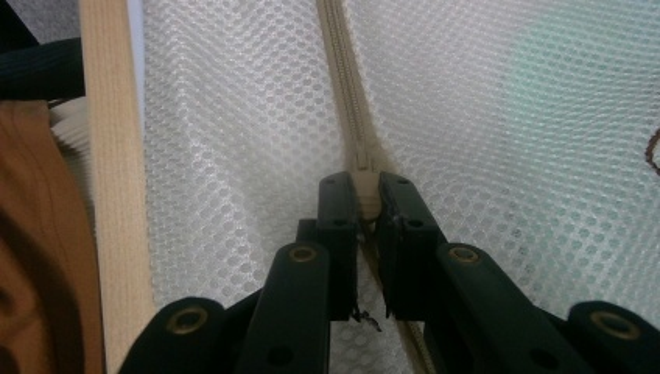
[INFO] distance from the zipper at <343, 80> to the spot at <276, 279>: 8.2 cm.
[INFO] straight-line distance the spot at <554, 137> to the spot at <506, 197>: 3.4 cm.
[INFO] the zipper at <343, 80> depth from viewpoint: 12.1 cm.
